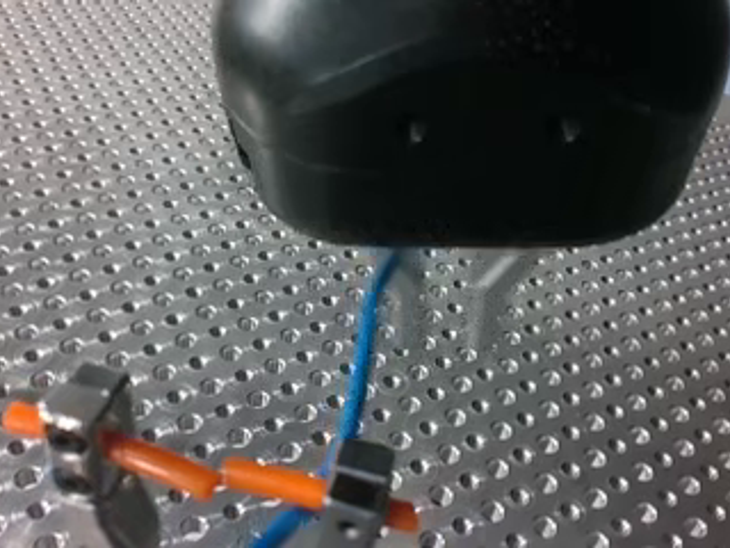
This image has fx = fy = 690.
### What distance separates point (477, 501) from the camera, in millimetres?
roughly 261 millimetres

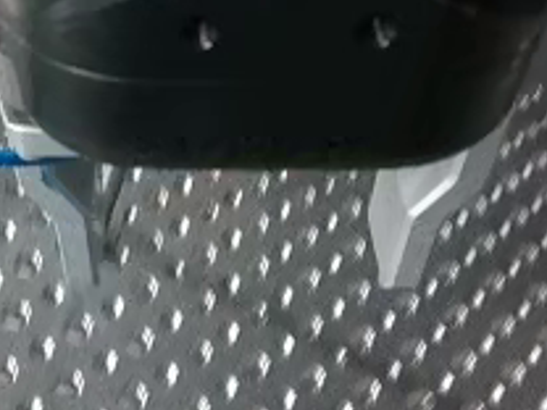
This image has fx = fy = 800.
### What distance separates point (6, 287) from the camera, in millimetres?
roughly 245 millimetres

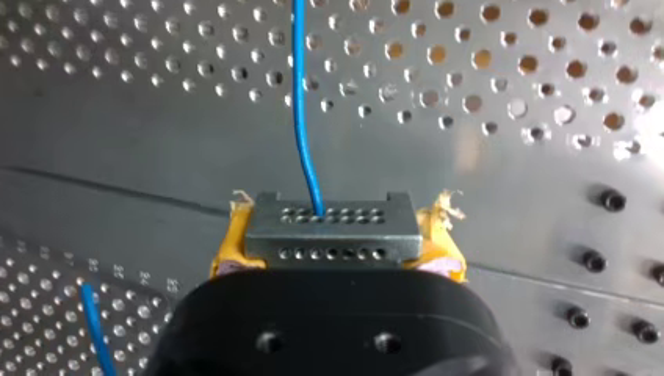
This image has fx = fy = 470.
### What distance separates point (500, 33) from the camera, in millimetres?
roughly 208 millimetres

